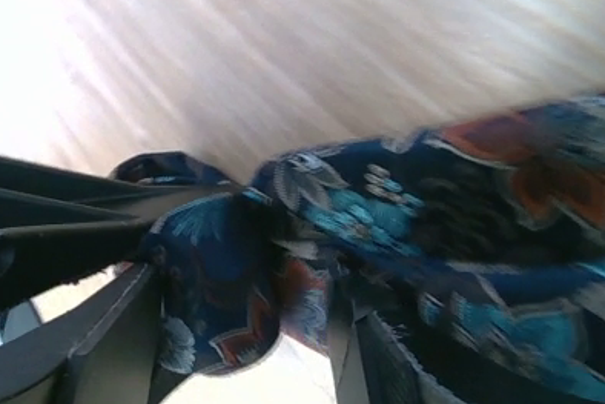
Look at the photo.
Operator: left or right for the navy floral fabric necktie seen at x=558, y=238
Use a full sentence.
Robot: From the hand's current position, the navy floral fabric necktie seen at x=558, y=238 is to the right.
